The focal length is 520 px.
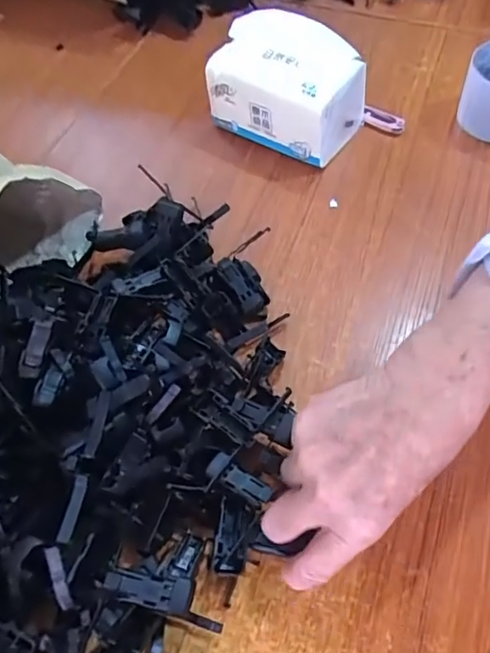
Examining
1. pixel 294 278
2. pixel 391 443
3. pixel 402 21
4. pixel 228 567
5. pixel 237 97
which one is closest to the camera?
pixel 391 443

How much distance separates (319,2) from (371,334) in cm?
49.4

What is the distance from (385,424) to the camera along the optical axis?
0.259 metres

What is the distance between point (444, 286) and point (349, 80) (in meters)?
0.208

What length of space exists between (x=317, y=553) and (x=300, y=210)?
316 millimetres

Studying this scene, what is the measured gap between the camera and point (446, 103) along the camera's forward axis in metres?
0.542

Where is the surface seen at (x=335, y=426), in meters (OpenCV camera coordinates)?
(0.049, 0.054, 0.271)

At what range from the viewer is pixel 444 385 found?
25.2 centimetres

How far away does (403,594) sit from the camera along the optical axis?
12.18 inches

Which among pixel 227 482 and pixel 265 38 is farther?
pixel 265 38

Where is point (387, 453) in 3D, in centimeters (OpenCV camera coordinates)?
(7.4, 6.6, 25.8)

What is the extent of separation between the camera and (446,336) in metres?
0.261

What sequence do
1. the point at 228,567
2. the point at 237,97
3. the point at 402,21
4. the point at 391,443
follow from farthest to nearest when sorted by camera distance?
the point at 402,21, the point at 237,97, the point at 228,567, the point at 391,443

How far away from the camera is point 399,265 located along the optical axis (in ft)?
1.471

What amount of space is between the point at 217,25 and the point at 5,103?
273mm

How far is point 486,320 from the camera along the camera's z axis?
26.1 centimetres

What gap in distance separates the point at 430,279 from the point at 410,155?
5.93 inches

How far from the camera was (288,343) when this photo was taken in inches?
16.27

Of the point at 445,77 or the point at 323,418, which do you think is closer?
the point at 323,418

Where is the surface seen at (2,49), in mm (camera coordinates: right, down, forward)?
(-274, -317, 644)

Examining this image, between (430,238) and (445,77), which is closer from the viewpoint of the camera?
(430,238)

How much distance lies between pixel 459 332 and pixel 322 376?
0.147 meters

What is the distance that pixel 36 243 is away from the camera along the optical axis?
498 mm
